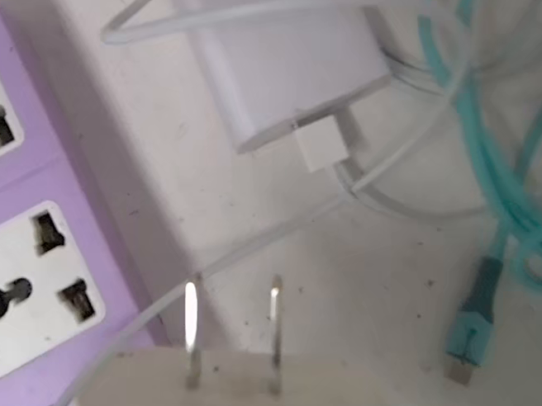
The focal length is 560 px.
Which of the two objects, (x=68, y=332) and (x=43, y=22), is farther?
(x=43, y=22)

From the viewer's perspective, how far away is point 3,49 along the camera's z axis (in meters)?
0.146

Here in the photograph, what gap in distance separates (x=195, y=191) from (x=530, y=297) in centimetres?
11.7

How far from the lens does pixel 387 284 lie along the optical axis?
7.44 inches

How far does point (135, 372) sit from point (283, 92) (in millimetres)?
95

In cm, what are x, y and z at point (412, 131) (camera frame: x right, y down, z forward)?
(4.7, -2.3, 19.2)

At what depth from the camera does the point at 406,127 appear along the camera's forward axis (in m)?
0.192

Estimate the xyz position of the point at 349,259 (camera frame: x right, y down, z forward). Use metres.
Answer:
(0.025, 0.017, 0.188)

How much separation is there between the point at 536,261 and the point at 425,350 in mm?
48

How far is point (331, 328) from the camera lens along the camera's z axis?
0.186m

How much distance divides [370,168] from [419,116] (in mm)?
24

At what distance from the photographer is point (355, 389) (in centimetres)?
8.5

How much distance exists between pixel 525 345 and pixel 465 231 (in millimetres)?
40

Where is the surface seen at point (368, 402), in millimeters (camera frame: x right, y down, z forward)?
(14, 26, 82)

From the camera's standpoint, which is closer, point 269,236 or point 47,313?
point 47,313

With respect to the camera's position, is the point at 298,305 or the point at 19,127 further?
the point at 298,305

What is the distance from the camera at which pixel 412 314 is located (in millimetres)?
190

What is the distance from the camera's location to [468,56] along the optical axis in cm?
19.1

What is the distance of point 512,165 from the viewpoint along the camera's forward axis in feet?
0.644

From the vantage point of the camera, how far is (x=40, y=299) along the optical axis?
0.475 ft

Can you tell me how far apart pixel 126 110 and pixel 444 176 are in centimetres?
10.8
